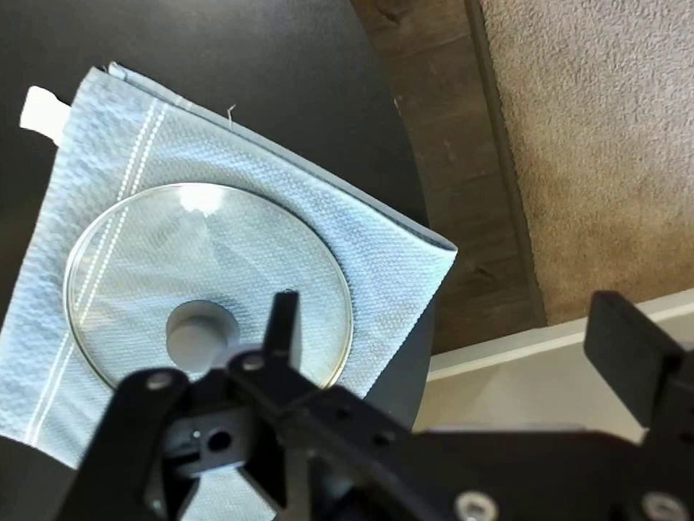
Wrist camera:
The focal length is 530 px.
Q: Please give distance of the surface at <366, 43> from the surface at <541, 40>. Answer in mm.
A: 890mm
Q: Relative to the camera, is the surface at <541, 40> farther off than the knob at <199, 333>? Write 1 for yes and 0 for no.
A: 1
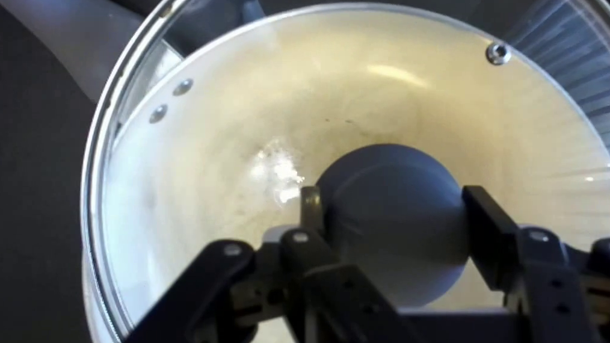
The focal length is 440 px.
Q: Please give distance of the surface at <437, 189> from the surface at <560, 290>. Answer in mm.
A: 64mm
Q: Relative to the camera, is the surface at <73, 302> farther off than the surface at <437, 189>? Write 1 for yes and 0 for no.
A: 1
